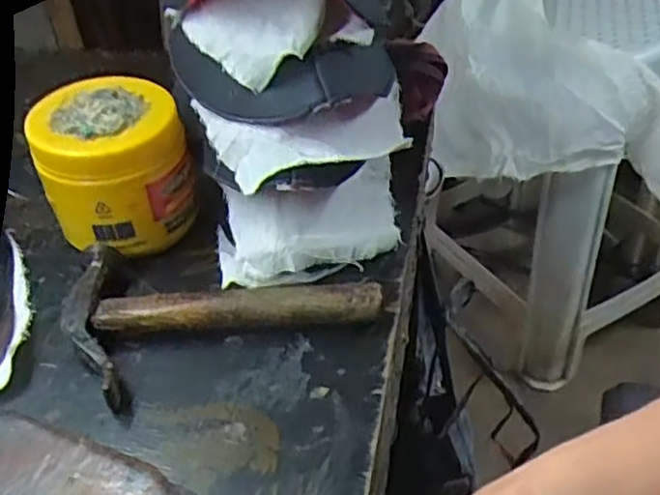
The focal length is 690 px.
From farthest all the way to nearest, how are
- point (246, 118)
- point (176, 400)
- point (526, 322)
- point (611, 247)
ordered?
1. point (611, 247)
2. point (526, 322)
3. point (246, 118)
4. point (176, 400)

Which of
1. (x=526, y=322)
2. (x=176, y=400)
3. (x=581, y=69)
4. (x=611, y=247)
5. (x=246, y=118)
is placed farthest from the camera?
(x=611, y=247)

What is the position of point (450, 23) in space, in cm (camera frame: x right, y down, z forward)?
(19.2, -35.5, 110.0)

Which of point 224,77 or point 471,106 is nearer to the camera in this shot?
point 224,77

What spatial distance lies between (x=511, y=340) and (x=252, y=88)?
0.96m

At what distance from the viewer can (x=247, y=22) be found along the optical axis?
0.43 meters

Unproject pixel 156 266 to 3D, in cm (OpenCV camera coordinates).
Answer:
(-11.7, 1.3, 46.6)

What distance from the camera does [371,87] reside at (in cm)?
43.6

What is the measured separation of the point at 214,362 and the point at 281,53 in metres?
0.18

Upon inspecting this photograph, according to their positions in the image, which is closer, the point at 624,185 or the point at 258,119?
the point at 258,119

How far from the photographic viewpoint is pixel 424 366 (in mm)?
887

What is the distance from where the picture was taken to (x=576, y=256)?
3.665ft

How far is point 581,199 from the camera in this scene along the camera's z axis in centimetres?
102.7

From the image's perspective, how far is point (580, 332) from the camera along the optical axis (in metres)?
1.18

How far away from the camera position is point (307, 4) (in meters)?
0.42

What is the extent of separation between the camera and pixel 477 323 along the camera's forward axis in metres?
1.26

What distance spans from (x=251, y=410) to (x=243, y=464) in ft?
0.11

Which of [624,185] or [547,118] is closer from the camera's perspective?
[547,118]

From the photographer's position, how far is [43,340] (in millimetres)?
418

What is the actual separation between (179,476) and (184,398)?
0.05 metres

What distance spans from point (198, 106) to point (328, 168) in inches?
4.77

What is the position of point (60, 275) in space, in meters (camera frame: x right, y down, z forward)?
(-0.180, 0.018, 0.464)

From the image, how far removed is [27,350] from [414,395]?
58.4 cm
